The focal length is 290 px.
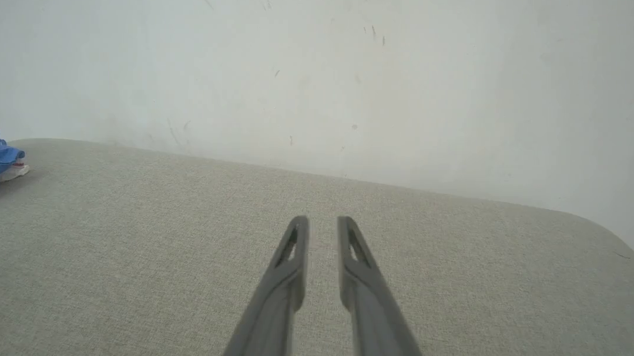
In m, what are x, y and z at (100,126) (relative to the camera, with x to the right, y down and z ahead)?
(-0.497, -0.119, 0.670)

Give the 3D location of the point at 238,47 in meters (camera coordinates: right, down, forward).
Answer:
(-0.140, -0.232, 0.524)

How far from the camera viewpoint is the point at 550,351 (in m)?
0.23

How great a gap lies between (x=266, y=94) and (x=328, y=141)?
0.489 ft

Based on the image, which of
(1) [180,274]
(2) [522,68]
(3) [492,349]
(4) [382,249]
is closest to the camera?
(3) [492,349]

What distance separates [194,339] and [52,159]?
42.0cm

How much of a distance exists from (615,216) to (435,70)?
19.31 inches

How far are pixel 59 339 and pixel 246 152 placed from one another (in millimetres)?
463

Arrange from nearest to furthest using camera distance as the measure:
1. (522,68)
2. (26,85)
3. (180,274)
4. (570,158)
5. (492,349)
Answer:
1. (492,349)
2. (180,274)
3. (522,68)
4. (570,158)
5. (26,85)

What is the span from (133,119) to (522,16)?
29.59 inches

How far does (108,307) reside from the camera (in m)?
0.23

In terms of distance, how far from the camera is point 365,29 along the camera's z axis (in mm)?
472

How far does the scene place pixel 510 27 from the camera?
0.43 metres

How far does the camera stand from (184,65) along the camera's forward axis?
560 mm

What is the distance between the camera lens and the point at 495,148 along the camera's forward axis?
1.748ft

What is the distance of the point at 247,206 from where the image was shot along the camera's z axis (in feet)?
1.21

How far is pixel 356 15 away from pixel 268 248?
1.266 feet

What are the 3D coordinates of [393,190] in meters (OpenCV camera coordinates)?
(0.119, 0.020, 0.448)

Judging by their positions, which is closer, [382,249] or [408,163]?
[382,249]

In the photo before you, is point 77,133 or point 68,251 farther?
point 77,133

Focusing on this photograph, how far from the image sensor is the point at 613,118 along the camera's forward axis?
0.47 meters

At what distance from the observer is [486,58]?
461 mm

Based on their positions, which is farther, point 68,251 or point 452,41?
point 452,41
